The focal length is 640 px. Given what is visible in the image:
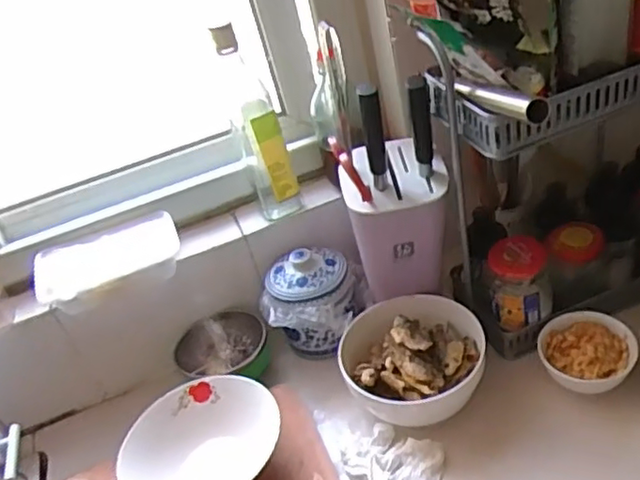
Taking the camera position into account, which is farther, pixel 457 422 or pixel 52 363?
pixel 52 363

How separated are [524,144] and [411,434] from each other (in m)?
0.356

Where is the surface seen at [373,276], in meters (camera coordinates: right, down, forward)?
(0.068, 0.046, 0.792)

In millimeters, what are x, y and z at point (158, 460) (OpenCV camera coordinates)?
(-178, 246, 725)

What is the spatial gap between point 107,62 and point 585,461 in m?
0.949

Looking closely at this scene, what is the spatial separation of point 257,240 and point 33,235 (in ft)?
0.916

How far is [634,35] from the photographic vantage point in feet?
2.015

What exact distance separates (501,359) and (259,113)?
43.1cm

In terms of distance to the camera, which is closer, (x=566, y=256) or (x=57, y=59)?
(x=566, y=256)

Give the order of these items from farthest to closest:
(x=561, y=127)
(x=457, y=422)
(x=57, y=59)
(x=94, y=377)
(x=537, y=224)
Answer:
(x=57, y=59) → (x=94, y=377) → (x=537, y=224) → (x=457, y=422) → (x=561, y=127)

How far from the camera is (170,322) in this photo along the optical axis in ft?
3.197

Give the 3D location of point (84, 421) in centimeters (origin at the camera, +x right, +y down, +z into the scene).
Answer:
(-32.6, 25.3, 91.8)

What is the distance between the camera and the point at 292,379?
2.936 ft

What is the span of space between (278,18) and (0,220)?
449 mm

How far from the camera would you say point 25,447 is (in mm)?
864

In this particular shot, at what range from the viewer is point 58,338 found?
83.7cm

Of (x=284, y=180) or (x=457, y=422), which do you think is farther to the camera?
(x=284, y=180)

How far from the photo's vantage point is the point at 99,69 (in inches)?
43.17

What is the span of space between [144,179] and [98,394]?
0.311 metres

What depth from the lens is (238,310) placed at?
0.894 metres

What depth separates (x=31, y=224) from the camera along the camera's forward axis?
0.872 metres

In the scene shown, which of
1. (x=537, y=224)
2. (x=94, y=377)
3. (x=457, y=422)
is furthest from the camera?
(x=94, y=377)

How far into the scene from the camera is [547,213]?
0.820 m
